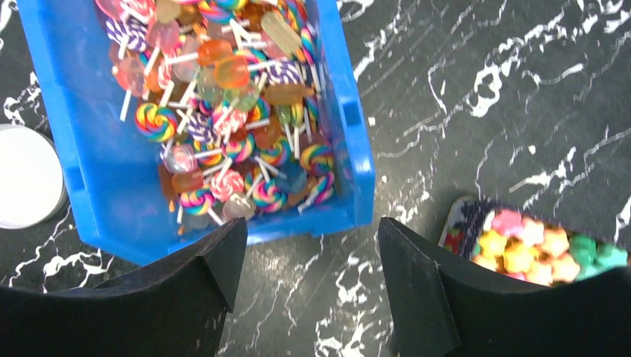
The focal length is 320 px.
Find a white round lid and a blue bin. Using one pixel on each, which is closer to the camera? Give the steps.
White round lid: at (31, 178), depth ≈ 26.6 cm
Blue bin: at (108, 156), depth ≈ 17.8 cm
Compare the depths: 17.8 < 26.6
Closer: blue bin
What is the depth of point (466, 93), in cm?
26.5
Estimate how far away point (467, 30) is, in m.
0.26
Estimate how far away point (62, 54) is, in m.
0.16
